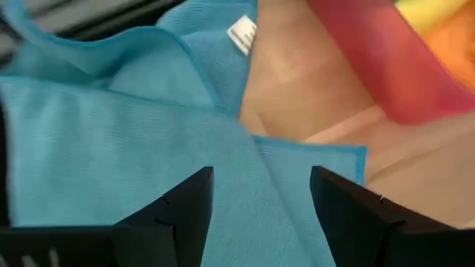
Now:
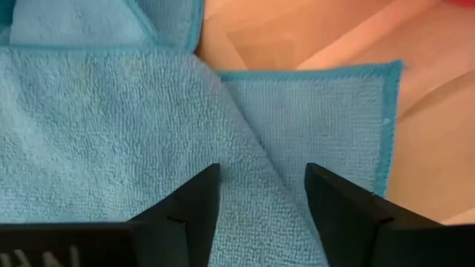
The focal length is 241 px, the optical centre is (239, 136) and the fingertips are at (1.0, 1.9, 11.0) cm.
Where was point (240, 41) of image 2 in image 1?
[265, 118]
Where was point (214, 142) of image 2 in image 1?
[245, 181]
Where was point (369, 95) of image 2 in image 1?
[347, 164]
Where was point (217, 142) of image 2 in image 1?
[247, 181]
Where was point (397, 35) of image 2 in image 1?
[362, 132]
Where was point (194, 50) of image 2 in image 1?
[237, 117]
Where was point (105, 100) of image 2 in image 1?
[174, 139]
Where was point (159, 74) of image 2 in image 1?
[214, 129]
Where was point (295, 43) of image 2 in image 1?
[301, 125]
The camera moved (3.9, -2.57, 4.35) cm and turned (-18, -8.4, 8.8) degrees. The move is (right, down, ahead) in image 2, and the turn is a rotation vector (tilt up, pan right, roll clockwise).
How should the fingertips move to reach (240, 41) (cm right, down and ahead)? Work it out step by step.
Same point in image 1: (265, 118)
Lens distortion: small
Without the rotation = (265, 118) rotated by (18, 8.4, -8.8) degrees = (296, 28)
Shift in x = 296 - 240 = 56 px
Pixels from centre = 296 - 239 = 57 px
Depth = (focal length * move right - pixels from centre * move ahead) / shift = (241 * 3.9 - 57 * 4.35) / 56 = (939.9 - 247.95) / 56 = 691.95 / 56 = 12.4 cm
Right of the camera = (x - centre x) * depth / focal length = (240 - 239) * 12.4 / 241 = 0.1 cm
Down from the camera = (y - centre y) * depth / focal length = (41 - 136) * 12.4 / 241 = -4.9 cm
Offset = (right, down, depth) - fingertips = (0.1, -4.9, 12.4) - (1.0, 1.9, 11.0) = (-0.9, -6.8, 1.4) cm
Between the fingers? no
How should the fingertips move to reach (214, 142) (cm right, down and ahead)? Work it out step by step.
Same point in image 1: (245, 181)
Lens distortion: small
Without the rotation = (245, 181) rotated by (18, 8.4, -8.8) degrees = (282, 101)
Shift in x = 282 - 214 = 68 px
Pixels from centre = 282 - 239 = 43 px
Depth = (focal length * move right - pixels from centre * move ahead) / shift = (241 * 3.9 - 43 * 4.35) / 68 = (939.9 - 187.05) / 68 = 752.85 / 68 = 11.1 cm
Right of the camera = (x - centre x) * depth / focal length = (214 - 239) * 11.1 / 241 = -1.2 cm
Down from the camera = (y - centre y) * depth / focal length = (142 - 136) * 11.1 / 241 = 0.3 cm
Offset = (right, down, depth) - fingertips = (-1.2, 0.3, 11.1) - (1.0, 1.9, 11.0) = (-2.2, -1.6, 0.1) cm
Between the fingers? maybe
